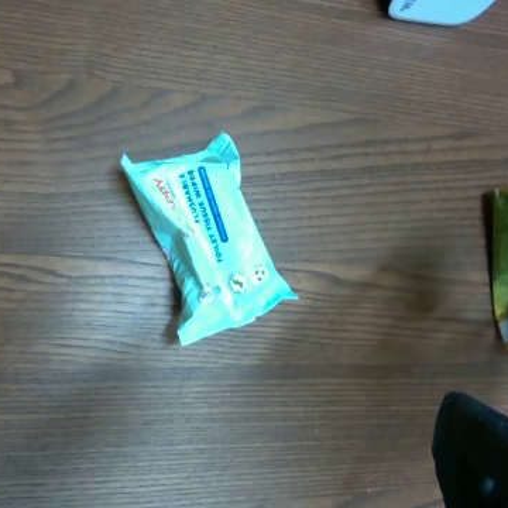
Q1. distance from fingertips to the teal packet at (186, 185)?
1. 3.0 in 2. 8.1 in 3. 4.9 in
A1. 2

